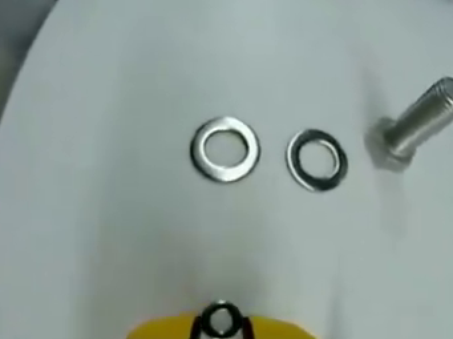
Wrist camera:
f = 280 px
> the small washer @ (222, 125) how wide
3.5 centimetres
